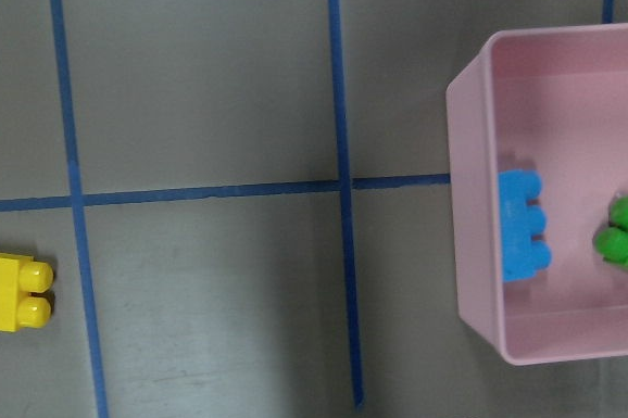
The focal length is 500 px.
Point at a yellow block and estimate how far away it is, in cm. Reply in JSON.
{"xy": [5, 279], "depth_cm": 42.4}
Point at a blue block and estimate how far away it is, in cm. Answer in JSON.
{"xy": [523, 219], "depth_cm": 43.1}
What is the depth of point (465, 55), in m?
0.452
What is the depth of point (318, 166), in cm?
45.6
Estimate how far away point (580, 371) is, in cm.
48.6
